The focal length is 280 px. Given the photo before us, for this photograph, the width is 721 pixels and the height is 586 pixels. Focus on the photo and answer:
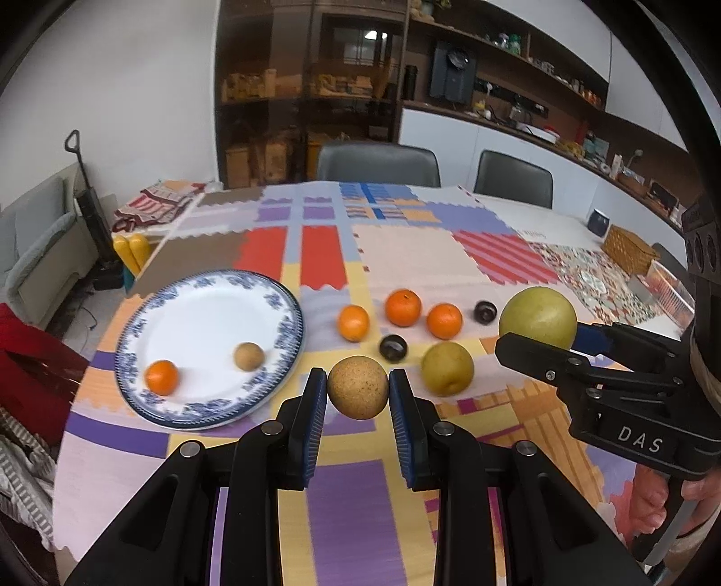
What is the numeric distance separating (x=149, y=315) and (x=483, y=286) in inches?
17.65

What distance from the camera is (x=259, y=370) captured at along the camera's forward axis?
0.23 meters

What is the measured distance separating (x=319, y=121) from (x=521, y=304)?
1.44 meters

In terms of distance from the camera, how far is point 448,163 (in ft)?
3.75

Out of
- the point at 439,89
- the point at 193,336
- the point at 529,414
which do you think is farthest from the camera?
the point at 439,89

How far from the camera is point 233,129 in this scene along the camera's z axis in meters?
1.04

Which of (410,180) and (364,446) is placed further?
(410,180)

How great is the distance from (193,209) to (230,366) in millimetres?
463

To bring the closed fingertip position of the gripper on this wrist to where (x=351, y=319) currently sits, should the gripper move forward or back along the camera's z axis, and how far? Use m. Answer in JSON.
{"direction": "forward", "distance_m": 0.138}

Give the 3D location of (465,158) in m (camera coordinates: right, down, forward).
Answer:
(0.524, -0.715, 1.130)

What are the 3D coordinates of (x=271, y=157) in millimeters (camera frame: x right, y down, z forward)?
(-430, -742, 1188)

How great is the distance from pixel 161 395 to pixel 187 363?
0.152 ft

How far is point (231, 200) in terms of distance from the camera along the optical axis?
0.56 meters

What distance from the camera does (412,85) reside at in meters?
1.06

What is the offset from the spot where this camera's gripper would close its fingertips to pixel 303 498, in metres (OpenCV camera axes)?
(-0.038, 0.104, 0.033)

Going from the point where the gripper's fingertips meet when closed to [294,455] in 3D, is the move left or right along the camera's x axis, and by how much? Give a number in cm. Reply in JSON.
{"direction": "left", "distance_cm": 1.8}

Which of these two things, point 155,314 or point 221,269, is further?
point 221,269

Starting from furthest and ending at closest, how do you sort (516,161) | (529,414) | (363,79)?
(363,79), (516,161), (529,414)

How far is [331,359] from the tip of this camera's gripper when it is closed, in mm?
135

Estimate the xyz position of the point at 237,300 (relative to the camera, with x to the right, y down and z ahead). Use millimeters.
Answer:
(-141, -7, 305)

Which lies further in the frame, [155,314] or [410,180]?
[410,180]

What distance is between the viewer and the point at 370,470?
0.18m

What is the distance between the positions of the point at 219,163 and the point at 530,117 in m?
1.83

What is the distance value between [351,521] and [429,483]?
0.14 m

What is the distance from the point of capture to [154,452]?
0.16 m

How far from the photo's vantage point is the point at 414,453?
7.2 centimetres

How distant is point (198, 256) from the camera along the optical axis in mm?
377
